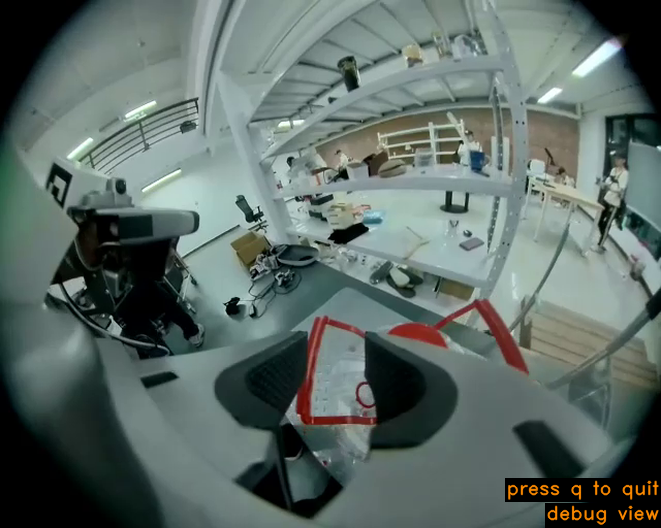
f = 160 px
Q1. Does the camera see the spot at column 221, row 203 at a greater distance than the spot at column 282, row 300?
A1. yes

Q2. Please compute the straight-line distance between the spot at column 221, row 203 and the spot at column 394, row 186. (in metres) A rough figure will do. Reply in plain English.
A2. It comes to 5.5 m.

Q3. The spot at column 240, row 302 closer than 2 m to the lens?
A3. yes

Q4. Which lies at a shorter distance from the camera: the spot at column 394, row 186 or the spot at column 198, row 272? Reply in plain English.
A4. The closer one is the spot at column 394, row 186.

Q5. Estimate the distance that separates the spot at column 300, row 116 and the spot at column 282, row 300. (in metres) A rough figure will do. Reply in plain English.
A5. roughly 2.2 m

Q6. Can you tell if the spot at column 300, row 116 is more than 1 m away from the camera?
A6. yes

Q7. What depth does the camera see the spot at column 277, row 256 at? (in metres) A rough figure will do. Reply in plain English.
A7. 1.6 m or so.

